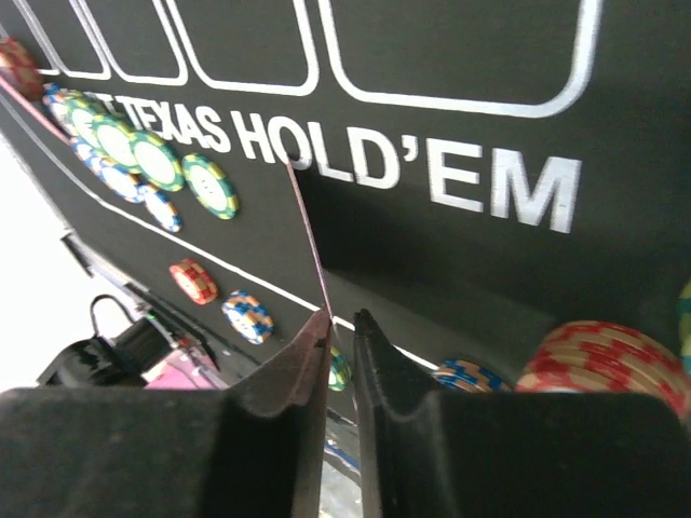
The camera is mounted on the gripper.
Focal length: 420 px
The spot at pixel (17, 240) is at a depth of 67.1 centimeters.
Of the spot at pixel (172, 446) and the spot at pixel (292, 380), the camera is farther from the spot at pixel (292, 380).
Of the spot at pixel (511, 175) and the spot at pixel (559, 67), the camera is farther from the spot at pixel (511, 175).
The spot at pixel (633, 219) has a depth from the camera of 9.9 centimeters.
The direct distance between the spot at pixel (138, 246) and the spot at pixel (172, 446) works out to 44.0 centimeters.
The spot at pixel (138, 246) appears at a camera distance of 42.4 centimeters.
